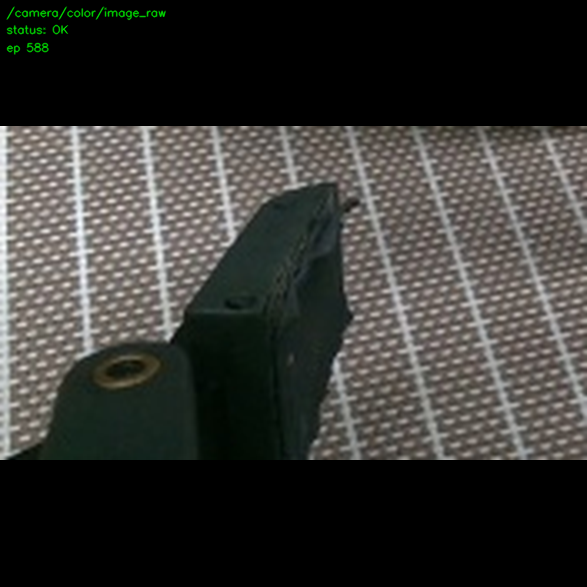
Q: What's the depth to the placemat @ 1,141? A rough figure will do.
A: roughly 15 cm
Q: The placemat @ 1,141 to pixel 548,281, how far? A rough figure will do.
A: roughly 11 cm
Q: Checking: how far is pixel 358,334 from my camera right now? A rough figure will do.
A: roughly 13 cm
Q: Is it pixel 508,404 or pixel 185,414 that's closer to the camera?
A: pixel 185,414
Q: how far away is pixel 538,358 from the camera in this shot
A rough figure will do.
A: roughly 12 cm
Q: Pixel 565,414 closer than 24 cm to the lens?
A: yep
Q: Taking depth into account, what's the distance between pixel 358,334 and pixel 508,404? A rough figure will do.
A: roughly 3 cm
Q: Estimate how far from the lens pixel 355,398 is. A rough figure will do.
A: roughly 12 cm
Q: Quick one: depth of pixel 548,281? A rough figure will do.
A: roughly 13 cm
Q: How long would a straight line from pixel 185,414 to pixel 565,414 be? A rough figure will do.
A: roughly 7 cm
